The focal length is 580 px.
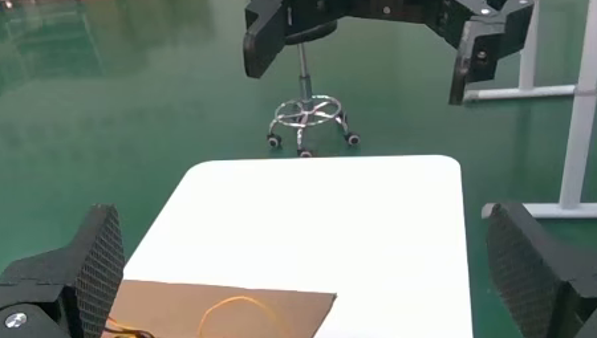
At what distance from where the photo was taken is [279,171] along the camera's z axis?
1.23 metres

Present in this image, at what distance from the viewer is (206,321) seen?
46.0 cm

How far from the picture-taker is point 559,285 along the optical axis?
118 mm

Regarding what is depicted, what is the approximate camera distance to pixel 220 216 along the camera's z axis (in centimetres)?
110.2

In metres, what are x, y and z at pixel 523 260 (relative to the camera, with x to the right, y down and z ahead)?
(0.051, 0.021, 0.135)

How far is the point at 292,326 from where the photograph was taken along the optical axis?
47.4 centimetres

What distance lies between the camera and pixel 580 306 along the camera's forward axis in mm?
114

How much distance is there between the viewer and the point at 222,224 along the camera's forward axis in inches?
42.74

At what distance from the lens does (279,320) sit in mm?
476

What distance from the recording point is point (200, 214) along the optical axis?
1.12 metres
